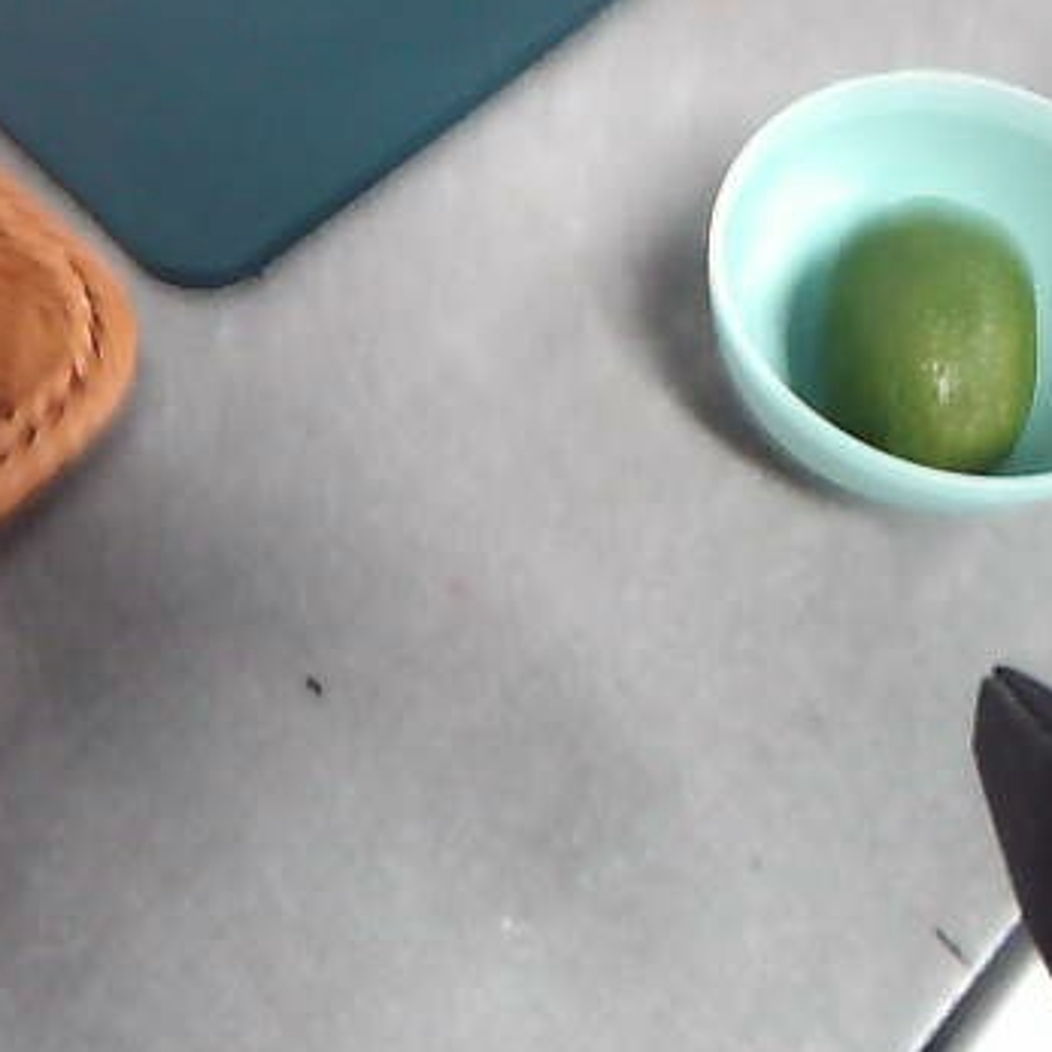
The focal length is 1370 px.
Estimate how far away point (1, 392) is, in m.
0.359
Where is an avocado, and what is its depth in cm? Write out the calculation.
Position in the image: (938, 335)
Edge pixels: (823, 341), (1035, 341)
Apparent span = 1035 − 823 = 212 px
Actual span ≈ 5.1 cm
Depth = focal length × actual span ÷ apparent span = 1370 × 5.1 ÷ 212 = 33.0 cm
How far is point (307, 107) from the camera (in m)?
0.423
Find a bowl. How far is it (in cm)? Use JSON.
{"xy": [783, 201], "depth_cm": 40.5}
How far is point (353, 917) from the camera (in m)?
0.316
